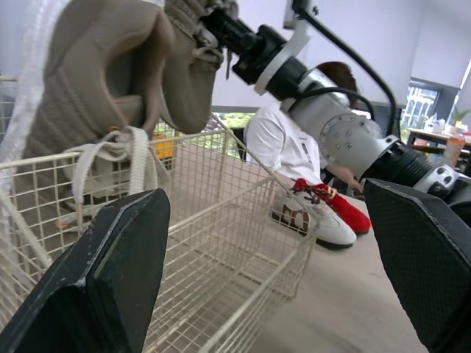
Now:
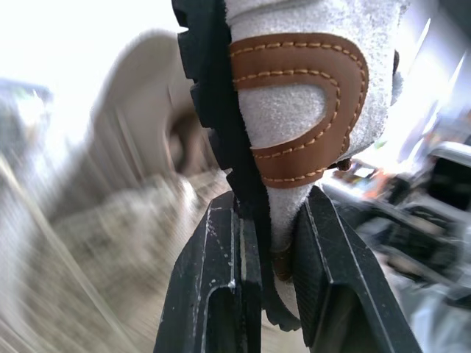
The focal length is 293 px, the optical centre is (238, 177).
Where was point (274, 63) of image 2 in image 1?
moved
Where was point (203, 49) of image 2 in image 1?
moved
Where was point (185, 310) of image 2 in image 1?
on the gripper
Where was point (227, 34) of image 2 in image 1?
moved
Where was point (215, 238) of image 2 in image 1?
moved
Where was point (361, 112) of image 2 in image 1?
moved
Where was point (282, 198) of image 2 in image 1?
moved
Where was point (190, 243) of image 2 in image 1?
on the gripper
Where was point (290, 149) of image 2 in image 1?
moved
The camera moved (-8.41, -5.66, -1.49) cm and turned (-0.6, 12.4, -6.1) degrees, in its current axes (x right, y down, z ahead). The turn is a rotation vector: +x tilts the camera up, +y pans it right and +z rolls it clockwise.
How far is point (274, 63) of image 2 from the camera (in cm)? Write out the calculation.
Same point in image 1: it moved, so can't triangulate
Depth ~ 5.8 cm
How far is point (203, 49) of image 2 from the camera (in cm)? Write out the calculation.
Same point in image 1: it moved, so can't triangulate
Depth ~ 6.2 cm
